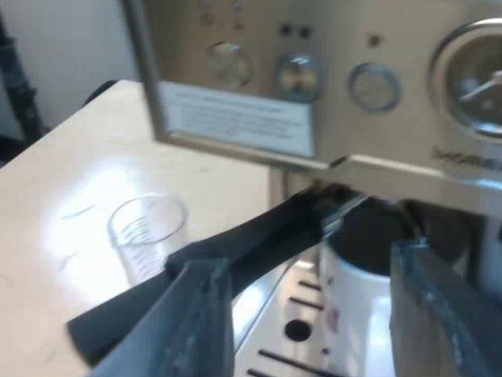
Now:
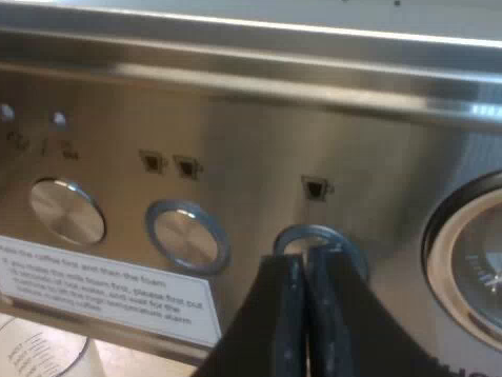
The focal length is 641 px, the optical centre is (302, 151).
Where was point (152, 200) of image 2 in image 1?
[282, 53]
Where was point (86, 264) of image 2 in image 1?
[233, 101]
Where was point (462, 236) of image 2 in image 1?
[450, 65]
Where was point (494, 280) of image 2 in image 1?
[467, 92]
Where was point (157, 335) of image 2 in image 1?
[269, 150]
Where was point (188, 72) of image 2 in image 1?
out of view
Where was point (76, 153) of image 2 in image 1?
[241, 25]
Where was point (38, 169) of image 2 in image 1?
[216, 37]
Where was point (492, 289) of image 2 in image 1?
[465, 98]
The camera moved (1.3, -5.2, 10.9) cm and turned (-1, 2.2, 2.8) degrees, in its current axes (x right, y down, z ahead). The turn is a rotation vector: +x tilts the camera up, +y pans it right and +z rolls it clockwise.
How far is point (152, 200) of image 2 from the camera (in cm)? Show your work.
Same point in image 1: (282, 53)
Lens distortion: small
Corrected for the turn = (282, 53) rotated by (1, -2.2, -2.8) degrees = (252, 43)
Parallax in y = 43 - 200 = -157 px
Pixels from centre = 43 - 151 = -108 px
Depth = (focal length * move down - pixels from centre * move ahead) / parallax = (641 * (-5.2) - (-108) * 10.9) / (-157) = (-3333.2 - (-1177.2)) / (-157) = -2156 / (-157) = 13.7 cm
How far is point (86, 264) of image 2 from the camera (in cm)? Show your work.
Same point in image 1: (233, 101)
Lens distortion: small
Corrected for the turn = (233, 101) rotated by (1, -2.2, -2.8) degrees = (205, 94)
Parallax in y = 94 - 264 = -170 px
Pixels from centre = 94 - 151 = -57 px
Depth = (focal length * move down - pixels from centre * move ahead) / parallax = (641 * (-5.2) - (-57) * 10.9) / (-170) = (-3333.2 - (-621.3)) / (-170) = -2711.9 / (-170) = 16.0 cm
